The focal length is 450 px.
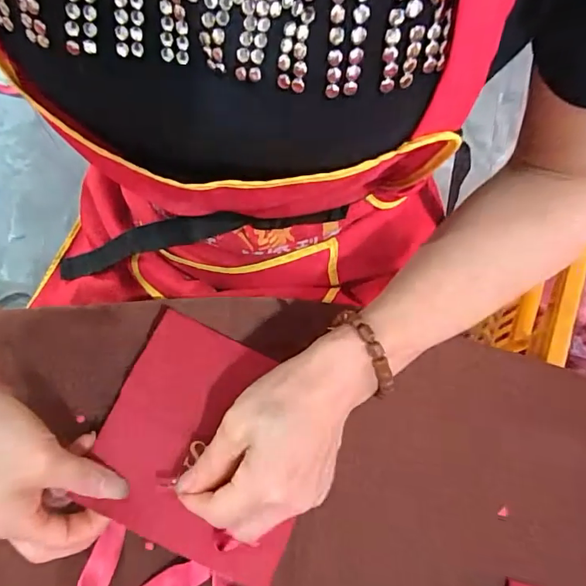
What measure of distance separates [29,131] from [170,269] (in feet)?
2.40

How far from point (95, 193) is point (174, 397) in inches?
10.56

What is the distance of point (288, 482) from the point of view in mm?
216

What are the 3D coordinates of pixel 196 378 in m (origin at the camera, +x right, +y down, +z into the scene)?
(-0.066, 0.058, 0.293)

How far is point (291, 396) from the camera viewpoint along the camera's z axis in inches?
9.10

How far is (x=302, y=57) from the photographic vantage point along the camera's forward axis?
171 mm

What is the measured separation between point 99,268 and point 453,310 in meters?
0.34

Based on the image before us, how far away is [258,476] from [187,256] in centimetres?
24.1

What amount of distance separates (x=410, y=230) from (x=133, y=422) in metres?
0.28

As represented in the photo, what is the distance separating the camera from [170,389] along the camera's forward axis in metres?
0.29

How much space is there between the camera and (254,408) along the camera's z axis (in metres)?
0.23

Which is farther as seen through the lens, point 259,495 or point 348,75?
point 259,495

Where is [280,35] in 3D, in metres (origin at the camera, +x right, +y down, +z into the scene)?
(-0.006, -0.090, 0.173)

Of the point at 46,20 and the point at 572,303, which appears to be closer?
the point at 46,20

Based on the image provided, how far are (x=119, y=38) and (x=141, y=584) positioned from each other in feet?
0.98

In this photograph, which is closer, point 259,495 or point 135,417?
point 259,495

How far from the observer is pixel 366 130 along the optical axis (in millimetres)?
199

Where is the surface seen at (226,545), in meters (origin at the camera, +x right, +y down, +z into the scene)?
(-0.042, 0.157, 0.261)

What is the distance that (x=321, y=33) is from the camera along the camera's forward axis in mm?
166

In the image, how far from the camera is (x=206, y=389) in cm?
29.3

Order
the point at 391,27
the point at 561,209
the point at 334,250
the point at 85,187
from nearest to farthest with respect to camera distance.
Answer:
the point at 391,27 → the point at 561,209 → the point at 334,250 → the point at 85,187

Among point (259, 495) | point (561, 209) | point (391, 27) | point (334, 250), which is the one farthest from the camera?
point (334, 250)

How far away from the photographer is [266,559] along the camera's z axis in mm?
267
